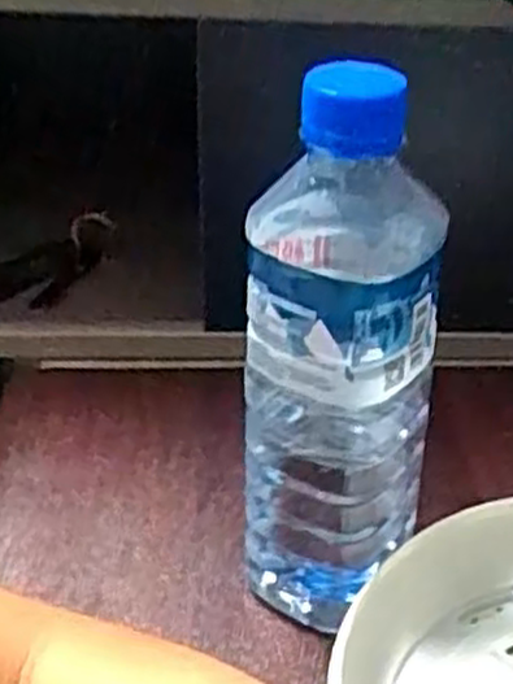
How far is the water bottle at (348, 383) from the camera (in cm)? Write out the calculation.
Edges: (333, 61), (333, 633)
True size ≈ 21.0 cm
Apparent size = 633 − 61 = 572 px
Focal length ≈ 990 px
Distance = focal length × true size ÷ apparent size = 990 × 21.0 ÷ 572 = 36.3 cm
